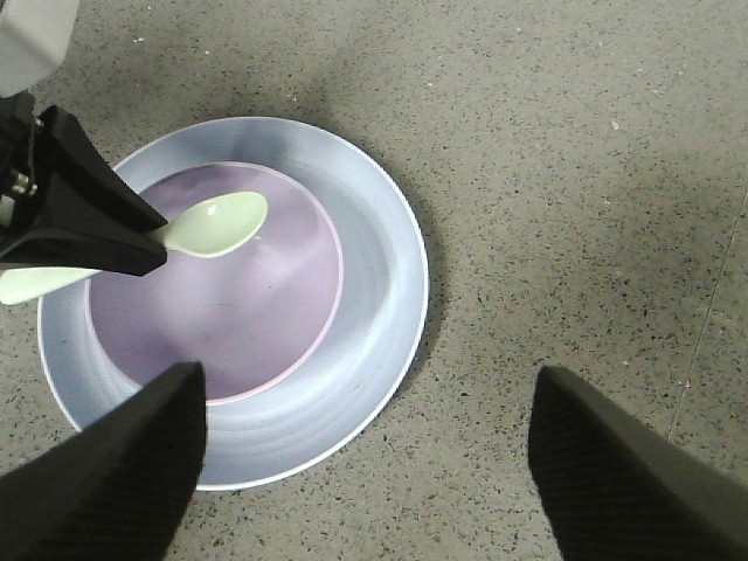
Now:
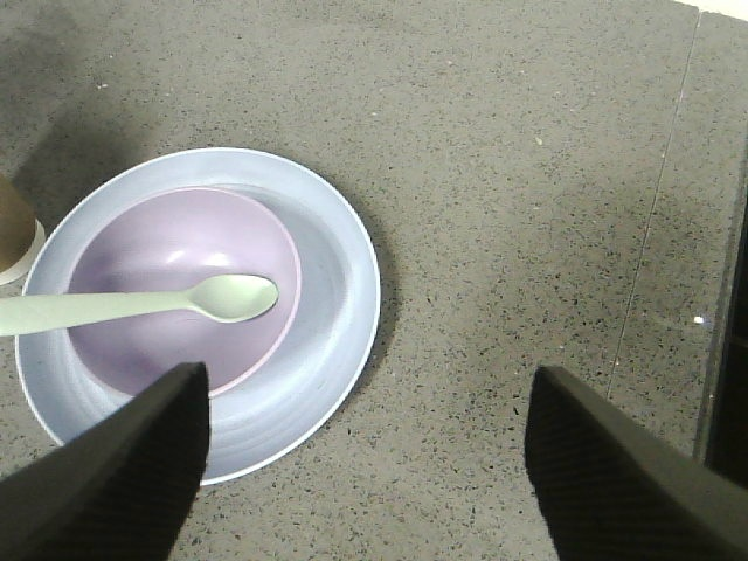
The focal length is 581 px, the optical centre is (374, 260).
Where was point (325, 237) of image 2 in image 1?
[370, 223]
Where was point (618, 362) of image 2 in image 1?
[689, 385]
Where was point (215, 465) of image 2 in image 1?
[239, 466]
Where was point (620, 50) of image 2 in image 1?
[713, 24]
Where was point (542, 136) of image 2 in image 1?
[619, 119]
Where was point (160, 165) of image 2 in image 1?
[194, 133]
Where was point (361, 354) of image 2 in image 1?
[404, 357]
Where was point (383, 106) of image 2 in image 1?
[441, 77]
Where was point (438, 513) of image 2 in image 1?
[477, 536]
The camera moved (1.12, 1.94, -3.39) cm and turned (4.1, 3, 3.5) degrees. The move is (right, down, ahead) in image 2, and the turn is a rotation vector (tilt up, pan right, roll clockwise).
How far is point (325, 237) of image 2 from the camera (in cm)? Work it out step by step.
Match in image 1: (370, 223)
Lens distortion: small
With the camera's turn undone = (370, 223) rotated by (-4.1, -3, -3.5) degrees = (339, 266)
Disparity in y = 266 - 237 = 29 px
Pixels from centre = 266 - 260 = 6 px
Depth = (focal length * move down - pixels from centre * move ahead) / disparity = (581 * 1.94 - 6 * (-3.39)) / 29 = (1127.14 - (-20.34)) / 29 = 1147.48 / 29 = 39.6 cm
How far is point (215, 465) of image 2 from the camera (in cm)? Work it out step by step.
Match in image 1: (239, 466)
Lens distortion: small
With the camera's turn undone = (239, 466) rotated by (-4.1, -3, -3.5) degrees = (217, 527)
Disparity in y = 527 - 465 = 62 px
Pixels from centre = 527 - 260 = 267 px
Depth = (focal length * move down - pixels from centre * move ahead) / disparity = (581 * 1.94 - 267 * (-3.39)) / 62 = (1127.14 - (-905.13)) / 62 = 2032.27 / 62 = 32.8 cm
